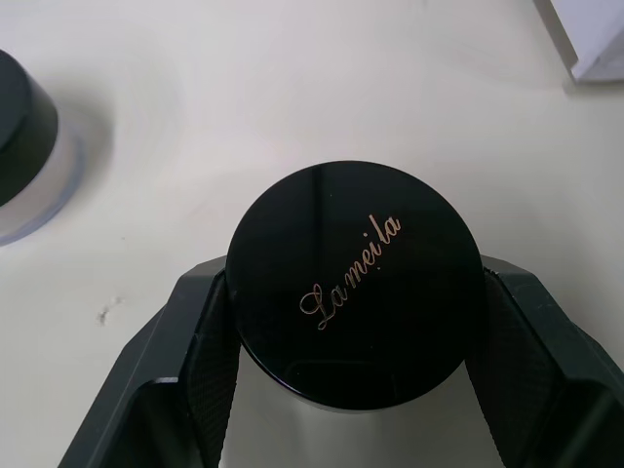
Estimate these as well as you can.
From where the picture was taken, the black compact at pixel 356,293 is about 0.074 m away.
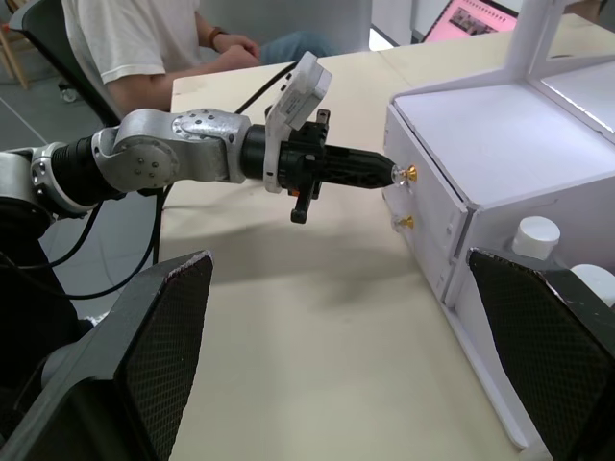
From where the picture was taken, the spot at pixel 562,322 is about 0.067 m away.
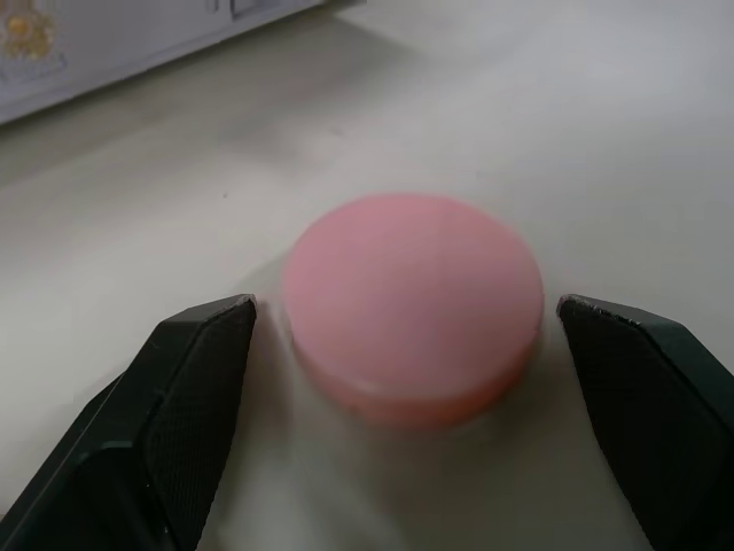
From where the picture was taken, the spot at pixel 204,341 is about 0.072 m away.
